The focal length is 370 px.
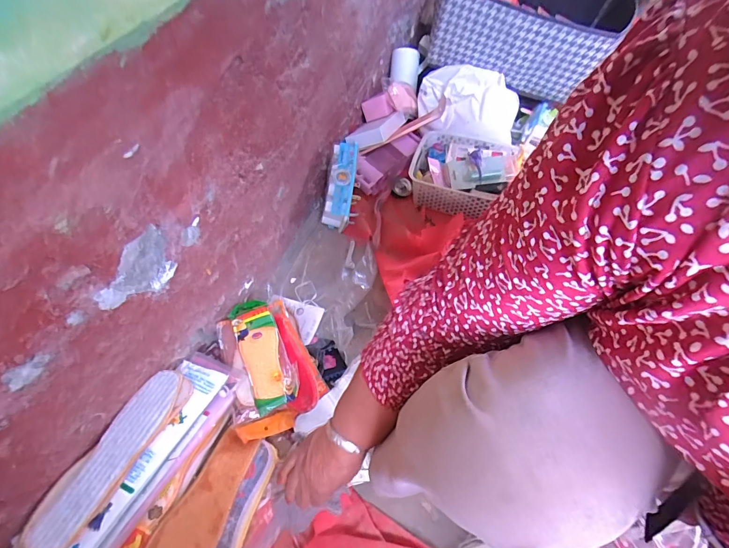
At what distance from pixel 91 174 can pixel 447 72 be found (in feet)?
2.711

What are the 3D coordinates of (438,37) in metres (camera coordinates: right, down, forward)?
(0.186, -0.594, 0.930)

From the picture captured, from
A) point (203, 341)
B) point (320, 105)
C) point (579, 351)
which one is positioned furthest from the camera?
point (320, 105)

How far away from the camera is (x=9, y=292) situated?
1.110 feet

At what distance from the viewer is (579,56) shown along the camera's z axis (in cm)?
84.9

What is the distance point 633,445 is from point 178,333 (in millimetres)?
586

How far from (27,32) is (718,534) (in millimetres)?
647

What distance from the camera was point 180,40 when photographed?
0.425m

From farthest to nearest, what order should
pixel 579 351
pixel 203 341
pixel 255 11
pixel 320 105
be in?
pixel 320 105 > pixel 203 341 > pixel 255 11 > pixel 579 351

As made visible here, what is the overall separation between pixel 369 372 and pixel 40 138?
372 mm

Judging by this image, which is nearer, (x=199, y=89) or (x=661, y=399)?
(x=661, y=399)

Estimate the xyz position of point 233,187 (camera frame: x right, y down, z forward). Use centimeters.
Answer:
(-21.5, -14.1, 60.4)

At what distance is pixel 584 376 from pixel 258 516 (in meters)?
0.536

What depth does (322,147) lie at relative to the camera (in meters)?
0.852

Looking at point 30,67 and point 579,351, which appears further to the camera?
point 30,67

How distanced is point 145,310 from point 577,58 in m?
1.026

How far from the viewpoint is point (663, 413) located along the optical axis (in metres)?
0.188

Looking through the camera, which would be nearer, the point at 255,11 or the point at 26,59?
the point at 26,59

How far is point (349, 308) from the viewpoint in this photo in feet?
2.497

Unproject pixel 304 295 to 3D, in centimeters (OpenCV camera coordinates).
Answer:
(-12.7, 4.5, 78.1)

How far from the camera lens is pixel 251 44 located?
1.744ft

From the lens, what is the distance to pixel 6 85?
287mm

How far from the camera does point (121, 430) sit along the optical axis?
0.497 m
